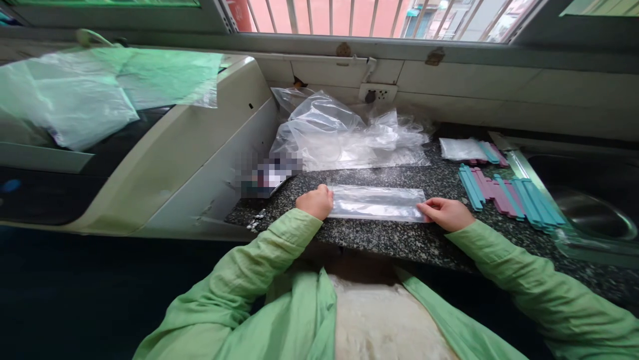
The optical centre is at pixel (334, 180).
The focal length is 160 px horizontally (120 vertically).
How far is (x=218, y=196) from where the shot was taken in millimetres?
383

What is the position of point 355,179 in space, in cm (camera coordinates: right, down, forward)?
(5.3, -0.2, 40.4)

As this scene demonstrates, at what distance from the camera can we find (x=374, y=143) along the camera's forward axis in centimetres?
42.6

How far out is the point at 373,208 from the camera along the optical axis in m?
0.336

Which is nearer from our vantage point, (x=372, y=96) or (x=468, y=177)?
(x=468, y=177)

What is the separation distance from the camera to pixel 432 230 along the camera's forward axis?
1.062 ft

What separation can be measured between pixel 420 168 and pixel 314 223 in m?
0.343

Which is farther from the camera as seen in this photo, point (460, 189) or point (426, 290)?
point (460, 189)

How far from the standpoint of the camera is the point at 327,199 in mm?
306

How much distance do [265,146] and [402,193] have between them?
452 millimetres

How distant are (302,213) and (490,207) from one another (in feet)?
1.376

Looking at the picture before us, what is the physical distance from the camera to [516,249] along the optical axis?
237mm

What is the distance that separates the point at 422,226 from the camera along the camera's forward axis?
12.97 inches

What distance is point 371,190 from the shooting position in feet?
1.199

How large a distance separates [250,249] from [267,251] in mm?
27

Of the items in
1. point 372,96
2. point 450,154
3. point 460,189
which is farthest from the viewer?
point 372,96

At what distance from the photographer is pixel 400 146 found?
0.479m

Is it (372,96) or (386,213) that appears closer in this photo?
(386,213)

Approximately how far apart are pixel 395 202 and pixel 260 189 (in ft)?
1.233

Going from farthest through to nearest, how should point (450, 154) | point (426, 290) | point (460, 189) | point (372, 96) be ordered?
point (372, 96) → point (450, 154) → point (460, 189) → point (426, 290)

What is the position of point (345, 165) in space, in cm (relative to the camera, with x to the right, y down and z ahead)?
(3.0, -5.4, 43.5)

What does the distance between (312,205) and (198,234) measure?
0.290 meters

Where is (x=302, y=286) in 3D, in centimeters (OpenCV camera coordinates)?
(-5.3, 23.3, 26.0)
